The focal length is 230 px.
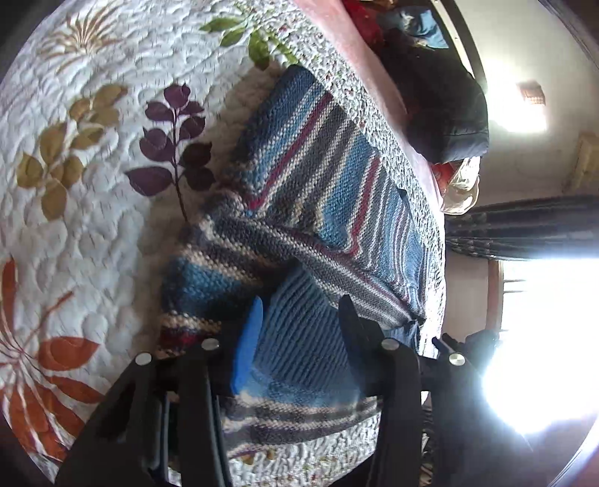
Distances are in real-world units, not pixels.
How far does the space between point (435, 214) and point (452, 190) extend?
158 millimetres

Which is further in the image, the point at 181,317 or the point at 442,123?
the point at 442,123

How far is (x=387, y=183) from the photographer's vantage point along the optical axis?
1.022 ft

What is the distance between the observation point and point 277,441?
14.7cm

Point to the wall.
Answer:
(524, 109)

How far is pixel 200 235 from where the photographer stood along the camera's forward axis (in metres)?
0.13

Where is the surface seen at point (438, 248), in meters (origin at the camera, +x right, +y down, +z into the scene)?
(0.477, 0.009, 0.699)

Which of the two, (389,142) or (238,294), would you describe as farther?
(389,142)

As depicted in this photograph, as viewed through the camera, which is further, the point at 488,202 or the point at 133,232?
the point at 488,202

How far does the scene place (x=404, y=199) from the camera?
41.2 cm

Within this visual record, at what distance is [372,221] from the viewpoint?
27.3 cm

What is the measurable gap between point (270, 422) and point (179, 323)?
0.12 m

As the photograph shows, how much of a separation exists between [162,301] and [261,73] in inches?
8.59

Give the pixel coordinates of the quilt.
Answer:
[93,187]

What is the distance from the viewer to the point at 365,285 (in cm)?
28.0

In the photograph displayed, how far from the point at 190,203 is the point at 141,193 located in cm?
3.4

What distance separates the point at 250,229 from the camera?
15.7cm

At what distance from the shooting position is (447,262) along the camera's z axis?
2406 mm

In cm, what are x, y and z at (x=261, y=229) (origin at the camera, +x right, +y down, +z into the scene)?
(-2.9, -1.2, 16.4)
